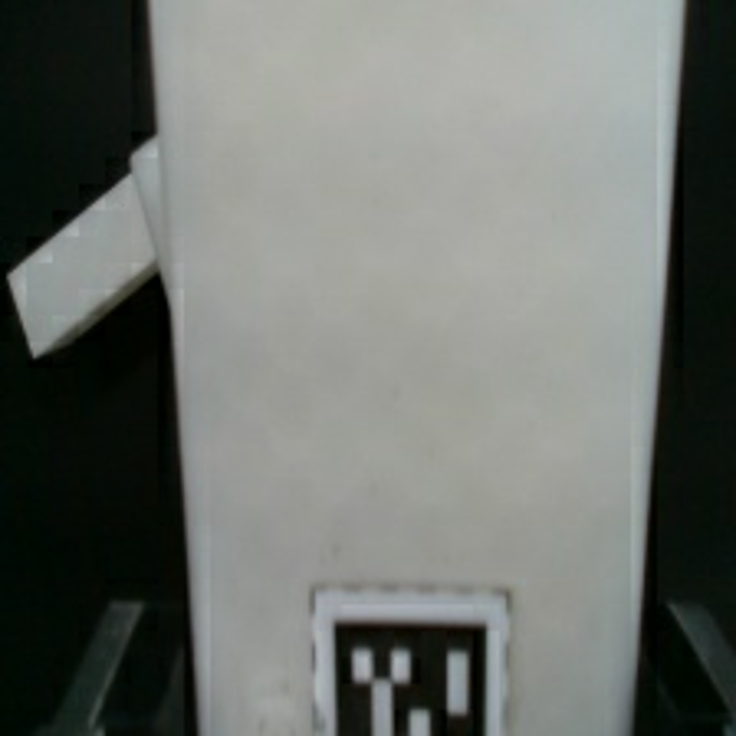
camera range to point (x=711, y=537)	24.7 cm
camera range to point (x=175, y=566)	24.1 cm
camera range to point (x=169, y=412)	23.5 cm
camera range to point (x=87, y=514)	23.7 cm
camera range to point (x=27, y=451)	23.4 cm
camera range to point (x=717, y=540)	24.7 cm
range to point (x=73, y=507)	23.7 cm
